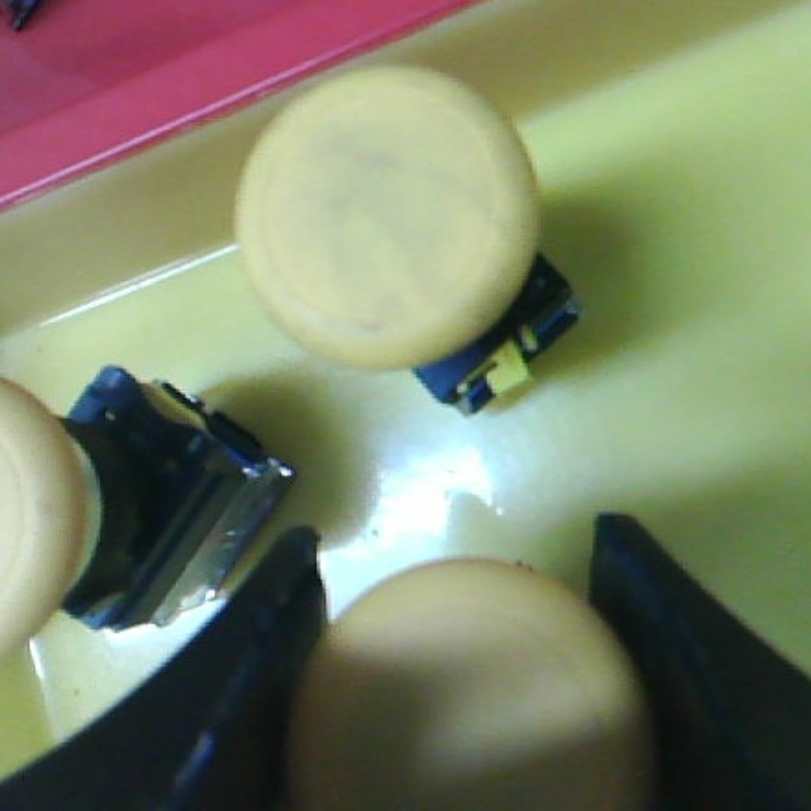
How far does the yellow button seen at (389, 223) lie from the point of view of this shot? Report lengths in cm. ~11.1 centimetres
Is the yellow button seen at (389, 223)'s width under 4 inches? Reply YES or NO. YES
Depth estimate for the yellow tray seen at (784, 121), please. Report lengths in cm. ~18.1 centimetres
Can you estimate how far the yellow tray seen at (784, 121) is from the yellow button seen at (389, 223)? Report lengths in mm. ~106 millimetres
